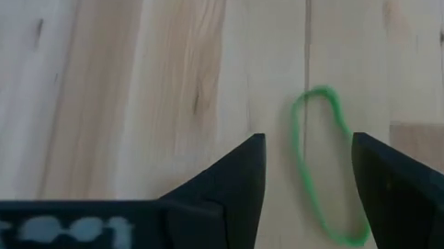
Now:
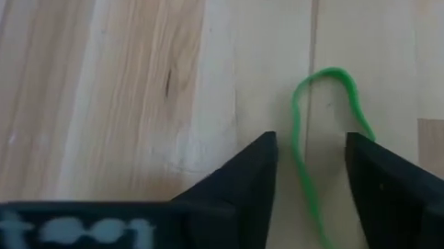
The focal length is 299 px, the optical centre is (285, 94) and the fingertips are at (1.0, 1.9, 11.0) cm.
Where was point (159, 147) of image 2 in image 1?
[191, 153]
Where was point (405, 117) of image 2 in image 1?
[379, 122]
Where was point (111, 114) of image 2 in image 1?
[154, 126]
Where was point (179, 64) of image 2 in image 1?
[204, 85]
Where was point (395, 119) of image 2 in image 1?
[371, 124]
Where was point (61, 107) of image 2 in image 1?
[115, 121]
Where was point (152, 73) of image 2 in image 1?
[184, 91]
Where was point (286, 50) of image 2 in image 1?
[286, 73]
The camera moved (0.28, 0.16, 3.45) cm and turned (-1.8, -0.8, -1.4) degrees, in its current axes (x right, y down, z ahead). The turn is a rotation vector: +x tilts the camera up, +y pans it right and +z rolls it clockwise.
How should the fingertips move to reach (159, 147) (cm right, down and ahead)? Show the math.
Same point in image 1: (191, 153)
Lens distortion: small
Without the rotation = (191, 153) rotated by (1.8, 0.8, 1.4) degrees = (195, 141)
Disparity in x = 195 - 159 = 36 px
Pixels from centre = 195 - 285 = -90 px
Depth = (focal length * move right - pixels from centre * move ahead) / disparity = (299 * 0.28 - (-90) * 3.45) / 36 = (83.72 - (-310.5)) / 36 = 394.22 / 36 = 11.0 cm
Right of the camera = (x - centre x) * depth / focal length = (159 - 285) * 11.0 / 299 = -4.6 cm
Down from the camera = (y - centre y) * depth / focal length = (147 - 94) * 11.0 / 299 = 1.9 cm
Offset = (right, down, depth) - fingertips = (-4.6, 1.9, 11.0) - (1.0, 1.9, 11.0) = (-5.6, 0.0, 0.0) cm
Between the fingers? no
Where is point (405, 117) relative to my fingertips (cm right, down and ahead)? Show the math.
Same point in image 1: (379, 122)
Lens distortion: small
Without the rotation = (379, 122) rotated by (1.8, 0.8, 1.4) degrees = (383, 115)
Disparity in x = 383 - 405 = -22 px
Pixels from centre = 383 - 285 = 98 px
Depth = (focal length * move right - pixels from centre * move ahead) / disparity = (299 * 0.28 - 98 * 3.45) / (-22) = (83.72 - 338.1) / (-22) = -254.38 / (-22) = 11.6 cm
Right of the camera = (x - centre x) * depth / focal length = (405 - 285) * 11.6 / 299 = 4.7 cm
Down from the camera = (y - centre y) * depth / focal length = (117 - 94) * 11.6 / 299 = 0.9 cm
Offset = (right, down, depth) - fingertips = (4.7, 0.9, 11.6) - (1.0, 1.9, 11.0) = (3.7, -1.0, 0.6) cm
Between the fingers? maybe
